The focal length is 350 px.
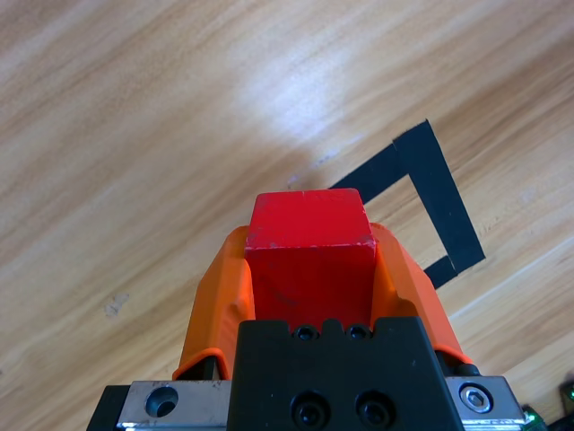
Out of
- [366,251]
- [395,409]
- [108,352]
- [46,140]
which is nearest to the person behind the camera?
[395,409]

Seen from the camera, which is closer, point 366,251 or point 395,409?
point 395,409

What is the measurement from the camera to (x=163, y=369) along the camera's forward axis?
7.93 inches

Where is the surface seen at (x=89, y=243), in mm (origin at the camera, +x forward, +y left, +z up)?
(161, 91, -12)

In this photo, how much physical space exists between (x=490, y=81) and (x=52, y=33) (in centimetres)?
18.7

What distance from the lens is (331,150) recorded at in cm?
16.6

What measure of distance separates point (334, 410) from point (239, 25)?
0.442 ft

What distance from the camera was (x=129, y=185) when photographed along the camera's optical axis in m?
0.154

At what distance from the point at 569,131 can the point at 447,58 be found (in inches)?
3.54

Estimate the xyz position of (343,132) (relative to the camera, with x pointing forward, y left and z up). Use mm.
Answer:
(163, -26, 40)

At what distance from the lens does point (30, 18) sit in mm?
123

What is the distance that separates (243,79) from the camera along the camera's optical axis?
0.476 ft

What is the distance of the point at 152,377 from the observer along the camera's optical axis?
0.664ft

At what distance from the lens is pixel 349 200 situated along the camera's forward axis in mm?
135

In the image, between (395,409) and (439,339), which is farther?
(439,339)

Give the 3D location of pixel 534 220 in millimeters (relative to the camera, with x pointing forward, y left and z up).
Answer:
(211, -150, -1)

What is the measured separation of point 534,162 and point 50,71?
0.769 ft

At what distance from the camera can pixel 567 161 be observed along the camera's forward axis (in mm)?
197

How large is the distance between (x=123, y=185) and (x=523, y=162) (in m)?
0.205

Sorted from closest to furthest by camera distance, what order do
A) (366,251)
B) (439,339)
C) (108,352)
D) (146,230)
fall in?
1. (439,339)
2. (366,251)
3. (146,230)
4. (108,352)

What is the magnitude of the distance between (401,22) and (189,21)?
8.7 cm

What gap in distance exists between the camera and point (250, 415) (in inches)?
2.49

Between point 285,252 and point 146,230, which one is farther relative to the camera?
point 146,230
